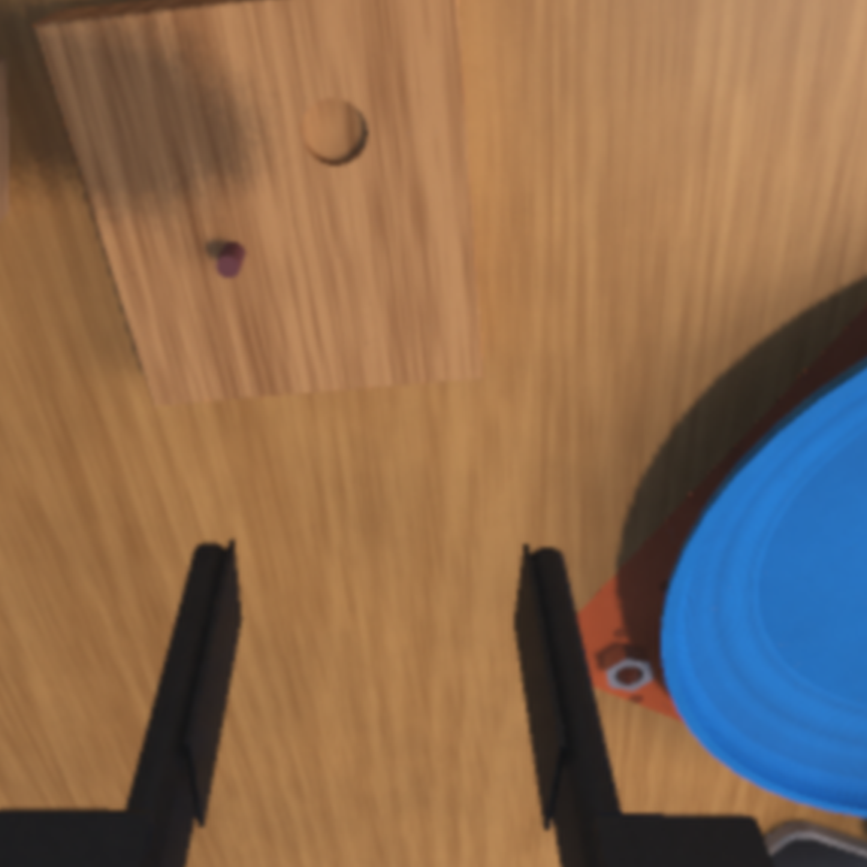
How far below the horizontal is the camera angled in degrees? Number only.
55
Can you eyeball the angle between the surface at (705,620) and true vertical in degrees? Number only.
62
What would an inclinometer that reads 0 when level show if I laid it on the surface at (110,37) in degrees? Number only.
0
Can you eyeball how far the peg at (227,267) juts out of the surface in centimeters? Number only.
0.9
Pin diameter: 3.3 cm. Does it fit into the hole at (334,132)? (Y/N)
N.
